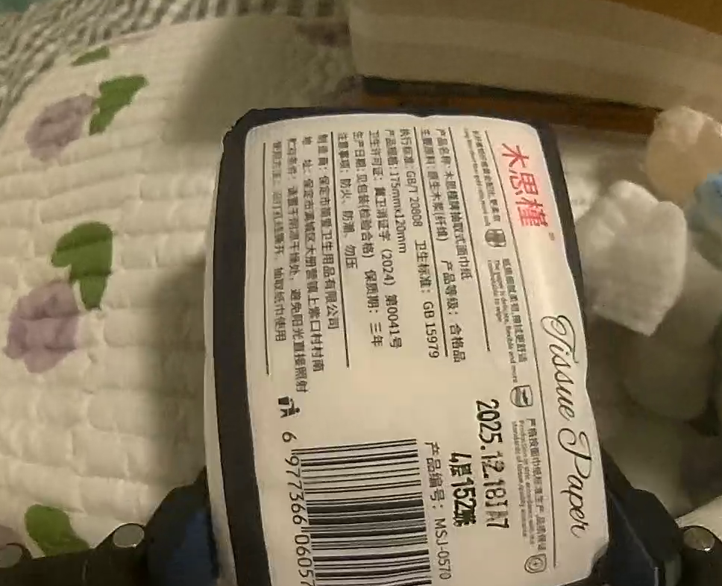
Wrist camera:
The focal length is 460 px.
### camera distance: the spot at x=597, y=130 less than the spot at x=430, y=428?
no

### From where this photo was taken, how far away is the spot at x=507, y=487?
About 7 cm.

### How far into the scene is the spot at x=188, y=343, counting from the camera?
Depth: 14 cm.

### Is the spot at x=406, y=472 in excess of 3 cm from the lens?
yes

